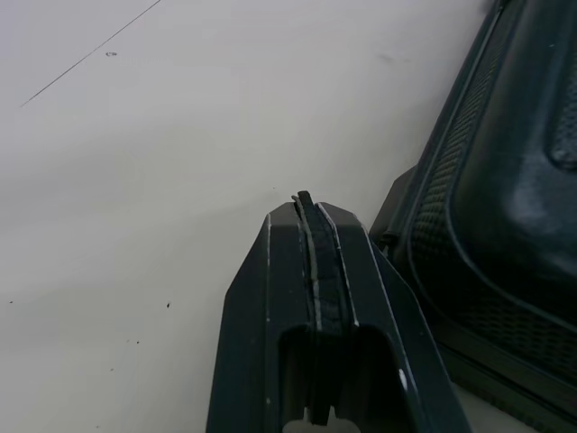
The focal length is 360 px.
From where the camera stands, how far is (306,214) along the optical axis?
73 millimetres

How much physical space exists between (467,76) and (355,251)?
72mm

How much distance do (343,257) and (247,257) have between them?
1.8cm

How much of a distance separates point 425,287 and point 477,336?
0.013 m

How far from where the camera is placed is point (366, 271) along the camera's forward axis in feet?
0.196

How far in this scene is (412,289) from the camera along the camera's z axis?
0.067 meters

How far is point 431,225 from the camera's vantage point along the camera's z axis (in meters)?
0.060

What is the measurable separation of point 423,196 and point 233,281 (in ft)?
0.131

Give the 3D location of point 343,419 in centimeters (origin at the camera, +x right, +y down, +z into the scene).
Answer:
(0.9, 3.5, 6.1)

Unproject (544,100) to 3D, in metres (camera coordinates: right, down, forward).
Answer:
(0.043, -0.019, 0.059)

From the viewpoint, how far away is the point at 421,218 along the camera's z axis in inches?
2.51

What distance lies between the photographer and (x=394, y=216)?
76mm

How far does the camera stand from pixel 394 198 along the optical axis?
9.0 cm

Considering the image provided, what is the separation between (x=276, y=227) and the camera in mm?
67

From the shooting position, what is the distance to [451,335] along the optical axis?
71mm

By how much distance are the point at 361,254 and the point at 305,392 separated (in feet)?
0.085

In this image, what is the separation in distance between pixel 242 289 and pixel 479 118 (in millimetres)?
54

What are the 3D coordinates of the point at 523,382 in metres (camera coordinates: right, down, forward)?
(0.041, 0.029, 0.061)
